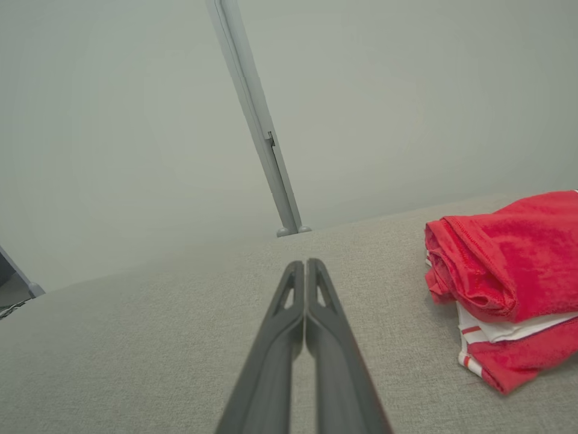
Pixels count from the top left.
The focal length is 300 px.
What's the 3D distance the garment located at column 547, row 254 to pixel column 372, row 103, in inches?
about 21.2 inches
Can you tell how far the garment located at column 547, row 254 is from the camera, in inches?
about 8.6 inches
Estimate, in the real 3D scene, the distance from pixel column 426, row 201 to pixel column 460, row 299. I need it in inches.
about 23.0 inches
